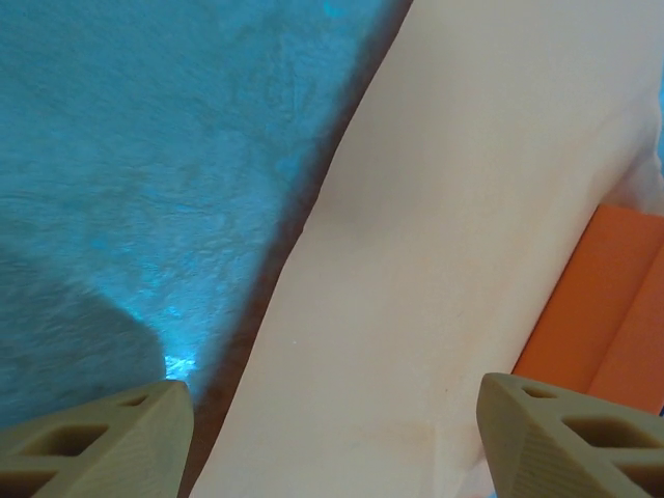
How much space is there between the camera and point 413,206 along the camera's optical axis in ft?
0.443

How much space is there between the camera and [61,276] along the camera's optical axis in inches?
3.02

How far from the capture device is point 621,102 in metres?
0.216

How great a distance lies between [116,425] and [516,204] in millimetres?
170

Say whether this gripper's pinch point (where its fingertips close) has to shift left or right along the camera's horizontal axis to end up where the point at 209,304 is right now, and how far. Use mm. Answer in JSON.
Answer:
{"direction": "left", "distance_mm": 30}

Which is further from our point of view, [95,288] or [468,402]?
[468,402]

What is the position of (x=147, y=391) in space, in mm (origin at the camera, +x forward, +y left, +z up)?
(84, 38, -30)

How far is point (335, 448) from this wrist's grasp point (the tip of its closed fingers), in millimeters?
75

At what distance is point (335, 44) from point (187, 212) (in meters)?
0.053

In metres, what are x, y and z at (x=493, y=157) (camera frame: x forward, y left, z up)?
(0.155, -0.064, 0.034)

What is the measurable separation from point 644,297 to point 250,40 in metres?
0.239

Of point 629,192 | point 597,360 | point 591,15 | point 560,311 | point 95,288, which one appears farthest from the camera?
point 629,192

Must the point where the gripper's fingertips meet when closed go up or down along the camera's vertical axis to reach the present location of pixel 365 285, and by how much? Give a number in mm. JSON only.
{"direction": "up", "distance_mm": 21}

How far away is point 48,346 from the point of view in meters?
0.079

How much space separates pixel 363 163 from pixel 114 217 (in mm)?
66

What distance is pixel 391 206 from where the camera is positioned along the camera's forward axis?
5.05 inches

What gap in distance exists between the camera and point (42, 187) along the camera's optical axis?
7.0 cm

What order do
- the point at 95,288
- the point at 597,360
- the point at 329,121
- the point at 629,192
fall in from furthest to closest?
the point at 629,192
the point at 597,360
the point at 329,121
the point at 95,288

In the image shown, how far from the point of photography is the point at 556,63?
161mm

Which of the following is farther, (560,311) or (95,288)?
(560,311)

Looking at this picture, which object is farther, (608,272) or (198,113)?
(608,272)

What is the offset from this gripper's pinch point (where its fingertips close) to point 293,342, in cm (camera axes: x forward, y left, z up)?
(2.7, 1.1, 0.5)

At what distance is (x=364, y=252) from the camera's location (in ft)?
0.419

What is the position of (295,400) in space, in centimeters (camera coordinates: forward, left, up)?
(13.0, 1.1, -5.0)

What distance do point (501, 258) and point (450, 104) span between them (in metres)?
0.089

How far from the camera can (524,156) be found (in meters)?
0.170
